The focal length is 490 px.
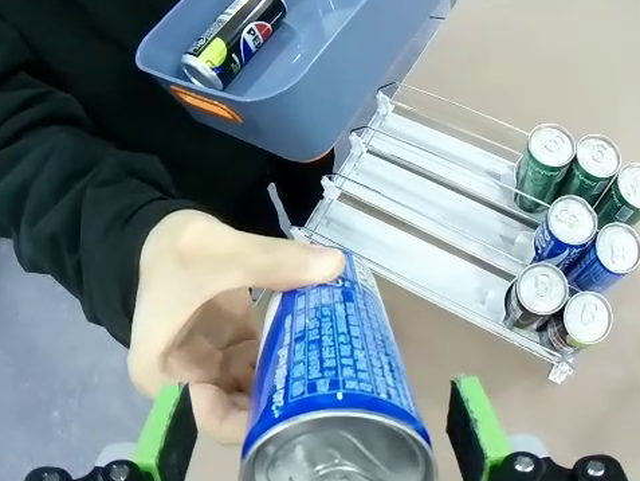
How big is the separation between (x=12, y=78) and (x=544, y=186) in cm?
54.1

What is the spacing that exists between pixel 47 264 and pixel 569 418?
1.797ft

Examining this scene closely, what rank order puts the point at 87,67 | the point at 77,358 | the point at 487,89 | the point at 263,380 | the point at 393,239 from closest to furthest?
the point at 263,380
the point at 87,67
the point at 393,239
the point at 487,89
the point at 77,358

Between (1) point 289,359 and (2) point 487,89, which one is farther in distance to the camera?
(2) point 487,89

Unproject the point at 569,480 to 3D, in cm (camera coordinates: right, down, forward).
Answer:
(6.1, 5.8, 9.7)

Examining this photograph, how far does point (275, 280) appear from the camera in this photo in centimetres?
18.8

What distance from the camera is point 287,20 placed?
1.599 ft

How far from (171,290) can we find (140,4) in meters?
0.381

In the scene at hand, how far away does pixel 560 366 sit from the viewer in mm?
491

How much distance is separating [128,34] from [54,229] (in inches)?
10.79

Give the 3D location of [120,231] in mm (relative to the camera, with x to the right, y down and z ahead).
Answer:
(-106, -5, 241)

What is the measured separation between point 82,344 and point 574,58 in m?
1.801

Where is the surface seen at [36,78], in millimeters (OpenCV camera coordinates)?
(-269, -153, 386)

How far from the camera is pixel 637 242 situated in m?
0.402

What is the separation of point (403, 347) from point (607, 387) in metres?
0.259

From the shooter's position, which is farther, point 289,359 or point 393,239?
point 393,239

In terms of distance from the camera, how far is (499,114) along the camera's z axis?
634 mm

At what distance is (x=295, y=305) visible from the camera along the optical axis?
0.172 metres

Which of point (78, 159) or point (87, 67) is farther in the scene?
point (87, 67)

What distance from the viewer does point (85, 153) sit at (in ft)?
0.973

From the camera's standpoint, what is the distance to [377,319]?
0.168 metres

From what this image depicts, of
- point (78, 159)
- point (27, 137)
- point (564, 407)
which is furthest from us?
point (564, 407)

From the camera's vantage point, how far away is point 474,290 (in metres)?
0.559
